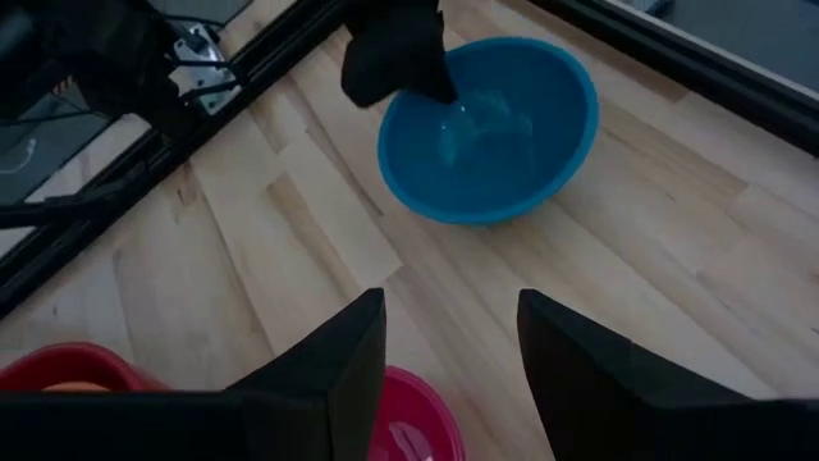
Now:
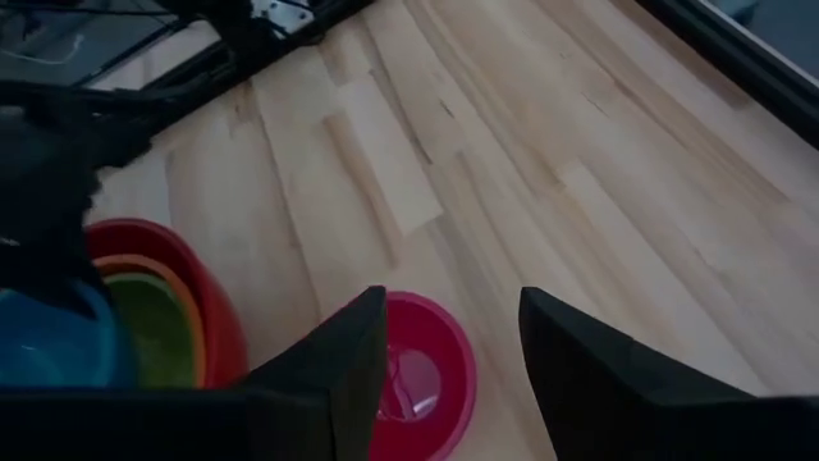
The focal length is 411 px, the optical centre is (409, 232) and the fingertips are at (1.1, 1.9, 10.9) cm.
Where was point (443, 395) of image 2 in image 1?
[434, 457]
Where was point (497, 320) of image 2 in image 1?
[484, 377]
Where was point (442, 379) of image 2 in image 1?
[433, 449]
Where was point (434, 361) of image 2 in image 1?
[422, 430]
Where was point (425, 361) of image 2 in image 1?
[412, 431]
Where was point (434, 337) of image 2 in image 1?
[415, 407]
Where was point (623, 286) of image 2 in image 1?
[608, 311]
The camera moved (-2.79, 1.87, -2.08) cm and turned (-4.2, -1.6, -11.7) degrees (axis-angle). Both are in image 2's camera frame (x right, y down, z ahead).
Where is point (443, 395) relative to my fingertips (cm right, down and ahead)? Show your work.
Match in image 1: (434, 457)
Lens distortion: small
With the camera's turn undone = (434, 457) rotated by (4.2, 1.6, 11.7) degrees = (403, 421)
Shift in x = 403 − 443 = -40 px
Pixels from centre = 403 − 409 = -6 px
Depth = (focal length × move right − pixels from centre × move ahead) ÷ shift = (411 × (-2.79) − (-6) × (-2.08)) ÷ (-40) = (-1146.69 − 12.48) ÷ (-40) = -1159.17 ÷ (-40) = 29.0 cm
Right of the camera = (x − centre x) × depth ÷ focal length = (443 − 409) × 29.0 ÷ 411 = 2.4 cm
Down from the camera = (y − centre y) × depth ÷ focal length = (395 − 232) × 29.0 ÷ 411 = 11.5 cm
From the fingertips = (right, down, depth) − fingertips = (2.4, 11.5, 29.0) − (1.1, 1.9, 10.9) = (1.3, 9.6, 18.1) cm
Between the fingers? no
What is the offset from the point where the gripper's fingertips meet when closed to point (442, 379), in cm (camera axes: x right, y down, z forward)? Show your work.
Match in image 1: (433, 449)
Lens distortion: small
With the camera's turn undone = (433, 449) rotated by (4.2, 1.6, 11.7) degrees = (403, 414)
Shift in x = 403 − 442 = -39 px
Pixels from centre = 403 − 409 = -6 px
Depth = (focal length × move right − pixels from centre × move ahead) ÷ shift = (411 × (-2.79) − (-6) × (-2.08)) ÷ (-39) = (-1146.69 − 12.48) ÷ (-39) = -1159.17 ÷ (-39) = 29.7 cm
Right of the camera = (x − centre x) × depth ÷ focal length = (442 − 409) × 29.7 ÷ 411 = 2.4 cm
Down from the camera = (y − centre y) × depth ÷ focal length = (379 − 232) × 29.7 ÷ 411 = 10.6 cm
From the fingertips = (right, down, depth) − fingertips = (2.4, 10.6, 29.7) − (1.1, 1.9, 10.9) = (1.3, 8.7, 18.8) cm
Between the fingers? no
